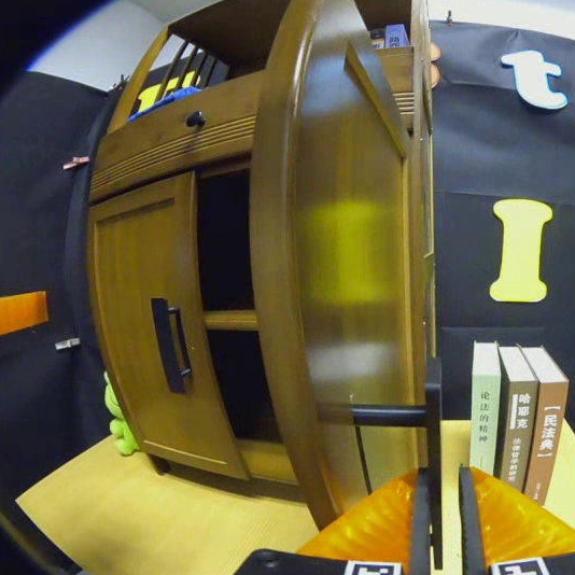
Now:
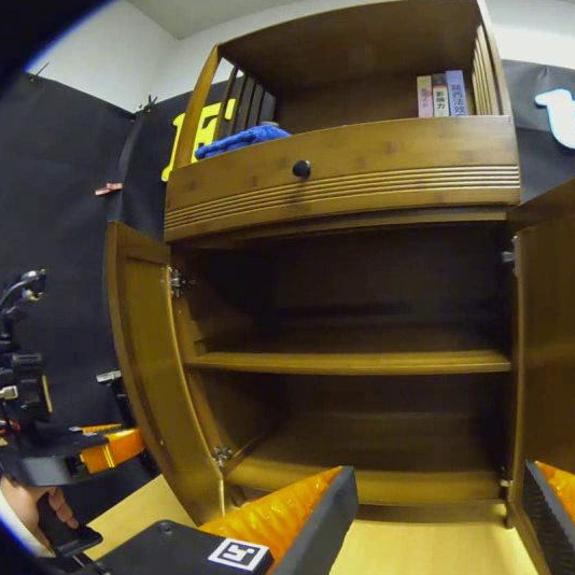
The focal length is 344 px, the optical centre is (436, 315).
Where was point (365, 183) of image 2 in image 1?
[249, 125]
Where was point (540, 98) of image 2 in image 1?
[506, 58]
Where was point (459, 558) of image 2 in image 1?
hidden
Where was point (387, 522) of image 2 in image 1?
[296, 502]
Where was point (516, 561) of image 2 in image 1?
hidden
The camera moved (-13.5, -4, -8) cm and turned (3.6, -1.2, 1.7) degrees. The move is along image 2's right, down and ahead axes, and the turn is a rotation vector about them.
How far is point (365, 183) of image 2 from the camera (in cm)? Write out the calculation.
In image 1: (249, 125)
Lens distortion: too large to triangulate
Depth ≈ 41.5 cm
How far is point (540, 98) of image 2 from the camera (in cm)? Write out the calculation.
In image 1: (506, 58)
Lens distortion: too large to triangulate
Depth ≈ 89.0 cm
